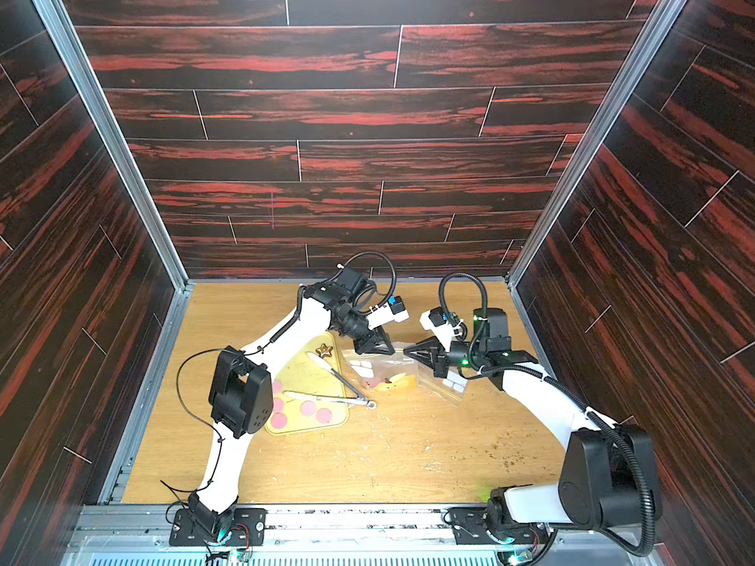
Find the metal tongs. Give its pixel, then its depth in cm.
(357, 399), 91.1 cm
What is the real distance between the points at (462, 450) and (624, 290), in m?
0.522
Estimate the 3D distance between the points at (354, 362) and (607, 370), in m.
0.609
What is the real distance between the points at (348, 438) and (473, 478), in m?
0.309
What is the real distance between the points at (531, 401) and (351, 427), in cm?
45.4
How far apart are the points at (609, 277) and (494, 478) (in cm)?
55.0
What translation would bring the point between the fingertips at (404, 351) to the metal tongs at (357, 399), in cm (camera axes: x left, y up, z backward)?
10.4, -13.7, -9.4
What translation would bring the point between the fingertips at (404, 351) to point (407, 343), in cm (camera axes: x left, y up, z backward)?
-0.3, 2.1, 2.1
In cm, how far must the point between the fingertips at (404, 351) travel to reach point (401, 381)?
10.2
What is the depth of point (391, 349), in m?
0.805
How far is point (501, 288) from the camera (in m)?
1.204
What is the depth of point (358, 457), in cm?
84.8
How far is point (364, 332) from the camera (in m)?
0.758
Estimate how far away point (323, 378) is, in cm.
97.6
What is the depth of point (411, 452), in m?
0.857
